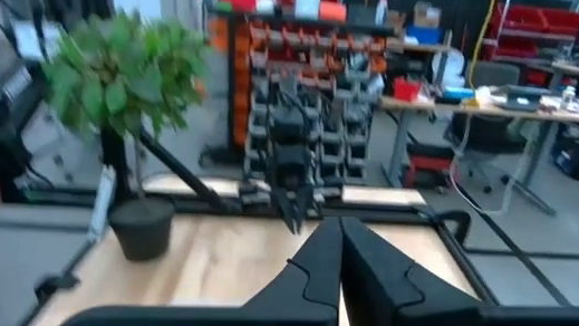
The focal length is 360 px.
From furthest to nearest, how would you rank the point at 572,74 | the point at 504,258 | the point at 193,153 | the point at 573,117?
the point at 572,74
the point at 193,153
the point at 573,117
the point at 504,258

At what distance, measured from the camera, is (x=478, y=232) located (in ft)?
7.515

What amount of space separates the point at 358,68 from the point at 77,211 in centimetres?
174.8

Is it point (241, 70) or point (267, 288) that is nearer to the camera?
point (267, 288)

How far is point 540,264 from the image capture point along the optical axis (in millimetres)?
2022

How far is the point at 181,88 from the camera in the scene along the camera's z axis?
551 mm

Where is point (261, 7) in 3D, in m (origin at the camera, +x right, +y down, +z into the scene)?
(-0.173, -0.975, 2.271)

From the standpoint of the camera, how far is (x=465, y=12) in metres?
4.177

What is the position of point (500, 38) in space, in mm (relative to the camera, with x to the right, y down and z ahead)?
(2507, -1478, 4166)

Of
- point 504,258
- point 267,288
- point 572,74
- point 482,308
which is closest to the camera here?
point 482,308

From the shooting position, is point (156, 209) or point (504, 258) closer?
point (156, 209)

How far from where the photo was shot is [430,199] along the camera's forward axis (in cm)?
264.3

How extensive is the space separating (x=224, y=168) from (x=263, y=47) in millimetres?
929

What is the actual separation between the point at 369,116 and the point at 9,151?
188.8 cm

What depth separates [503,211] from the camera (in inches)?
100.48

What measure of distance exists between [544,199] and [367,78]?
6.149ft

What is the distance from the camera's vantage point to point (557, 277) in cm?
191.7

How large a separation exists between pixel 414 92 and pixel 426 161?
2.176ft

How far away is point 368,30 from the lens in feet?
6.883

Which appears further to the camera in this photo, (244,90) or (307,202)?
(244,90)

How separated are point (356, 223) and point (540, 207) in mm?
3207

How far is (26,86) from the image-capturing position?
2.629ft

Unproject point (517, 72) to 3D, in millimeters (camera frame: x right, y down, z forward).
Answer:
(1750, -699, 2685)
